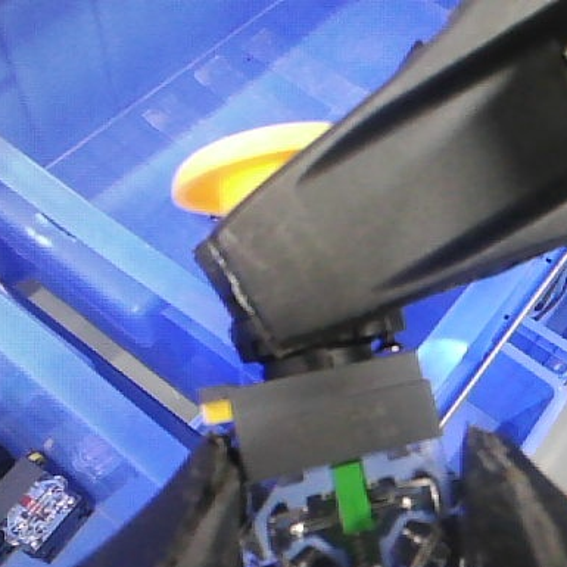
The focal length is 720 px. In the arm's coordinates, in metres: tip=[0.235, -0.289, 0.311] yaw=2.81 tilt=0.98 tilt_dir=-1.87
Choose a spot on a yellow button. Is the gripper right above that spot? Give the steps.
Yellow button: pixel (218, 413)
Where the gripper would land: (346, 529)
Gap right in the image ~ -0.020 m
Gap up in the image ~ 0.014 m
Image right, in the arm's axes = (cos(yaw), sin(yaw)) = (cos(2.81), sin(2.81)) = (-0.946, 0.326)
Image up, in the arm's axes = (-sin(yaw), cos(yaw)) = (-0.326, -0.946)
Move = gap right * image right + gap up * image up = -0.020 * (-0.946, 0.326) + 0.014 * (-0.326, -0.946) = (0.014, -0.020) m
Target = tip + move = (0.235, -0.289) + (0.014, -0.020) = (0.249, -0.309) m
Length of the move = sqrt(0.014**2 + (-0.020)**2) = 0.024 m
Lined up (within 0.02 m)? 0.024 >= 0.02, so no
